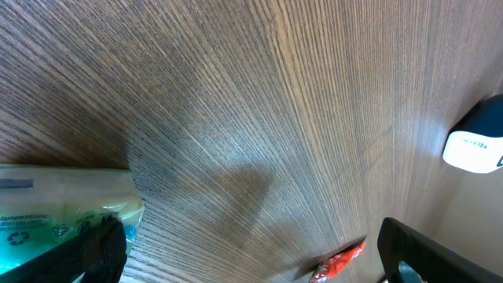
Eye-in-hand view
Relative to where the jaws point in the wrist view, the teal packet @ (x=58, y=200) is 0.8 inches up.
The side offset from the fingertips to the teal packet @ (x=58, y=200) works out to 2.4 inches left.
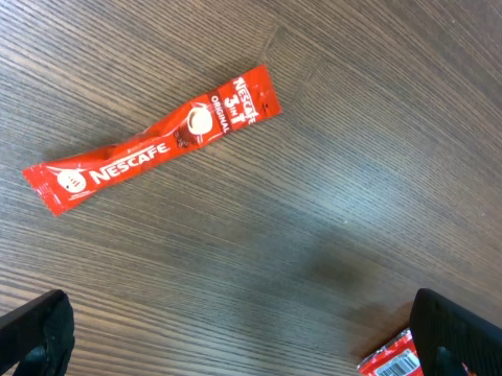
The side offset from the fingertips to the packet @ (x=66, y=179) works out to 3.9 inches left.
